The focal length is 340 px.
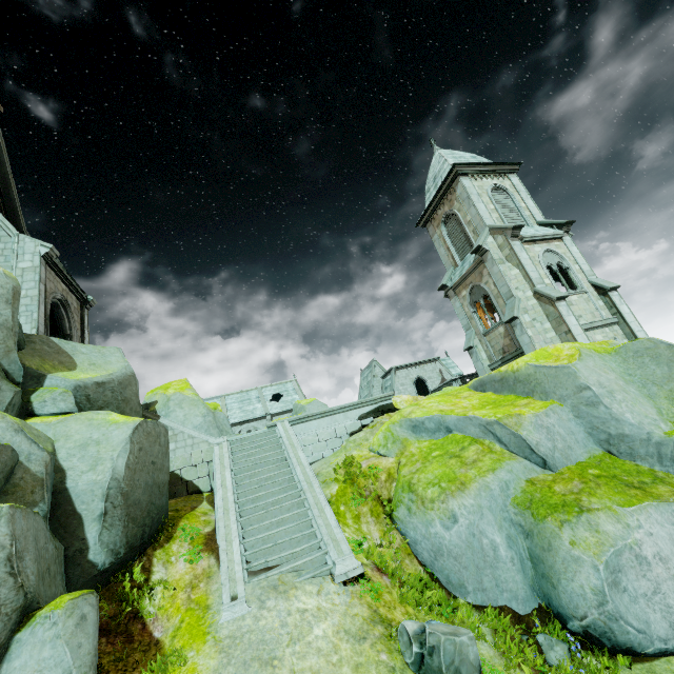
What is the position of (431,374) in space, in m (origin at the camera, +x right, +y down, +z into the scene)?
(11.02, 4.37, 39.41)

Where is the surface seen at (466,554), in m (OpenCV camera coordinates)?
(3.24, 5.45, 8.45)

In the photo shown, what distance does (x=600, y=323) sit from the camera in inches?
720

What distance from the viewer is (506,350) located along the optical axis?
20328 mm

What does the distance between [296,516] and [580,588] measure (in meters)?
6.90

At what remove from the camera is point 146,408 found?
73.3 ft

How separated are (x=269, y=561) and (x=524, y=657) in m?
5.80

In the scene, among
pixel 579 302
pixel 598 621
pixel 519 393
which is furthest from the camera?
pixel 579 302

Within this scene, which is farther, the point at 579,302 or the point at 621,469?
the point at 579,302

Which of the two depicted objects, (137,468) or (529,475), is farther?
(529,475)

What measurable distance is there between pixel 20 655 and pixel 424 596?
23.8 ft

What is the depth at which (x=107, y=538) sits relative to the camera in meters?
7.45

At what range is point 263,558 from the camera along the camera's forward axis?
8.62 meters

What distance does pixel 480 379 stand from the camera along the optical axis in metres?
14.8

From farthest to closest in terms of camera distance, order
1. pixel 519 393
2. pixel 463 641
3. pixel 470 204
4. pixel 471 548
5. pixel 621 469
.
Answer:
pixel 470 204, pixel 519 393, pixel 621 469, pixel 471 548, pixel 463 641

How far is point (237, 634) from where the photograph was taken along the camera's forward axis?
6.66 meters

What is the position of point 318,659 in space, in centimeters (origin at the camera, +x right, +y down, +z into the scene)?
(-34, 589, 615)

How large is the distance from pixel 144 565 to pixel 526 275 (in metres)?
20.8

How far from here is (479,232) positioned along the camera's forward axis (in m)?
21.7

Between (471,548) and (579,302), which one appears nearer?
(471,548)

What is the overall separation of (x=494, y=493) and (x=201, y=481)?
32.6 feet

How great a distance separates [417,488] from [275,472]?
4.81 meters

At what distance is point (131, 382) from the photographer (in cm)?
1204
